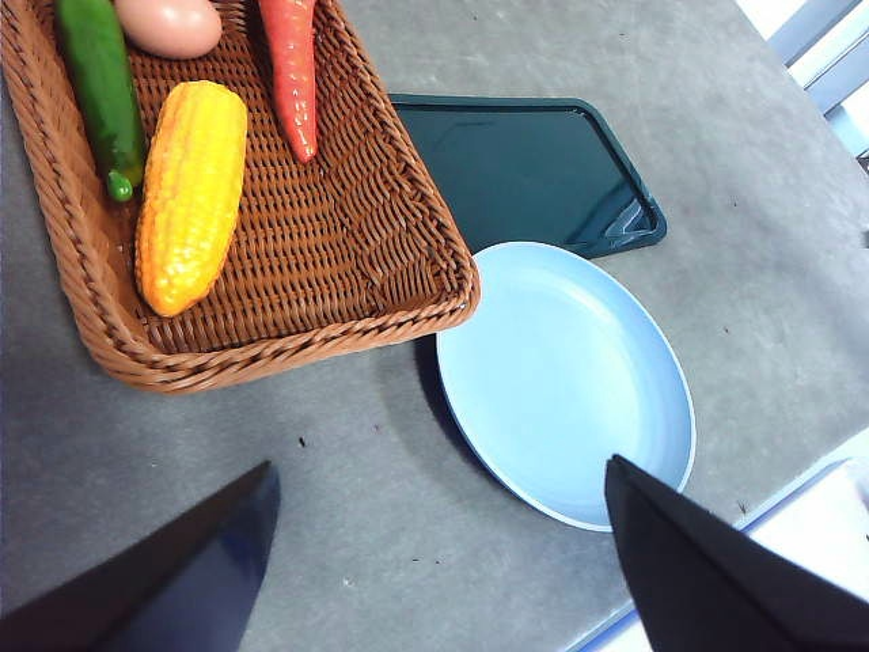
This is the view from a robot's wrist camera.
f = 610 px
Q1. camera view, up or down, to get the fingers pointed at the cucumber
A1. up

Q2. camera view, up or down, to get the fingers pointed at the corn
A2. up

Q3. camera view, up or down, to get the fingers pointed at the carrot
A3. up

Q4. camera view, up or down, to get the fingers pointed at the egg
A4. up

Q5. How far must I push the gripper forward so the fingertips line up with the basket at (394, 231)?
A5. 263 mm

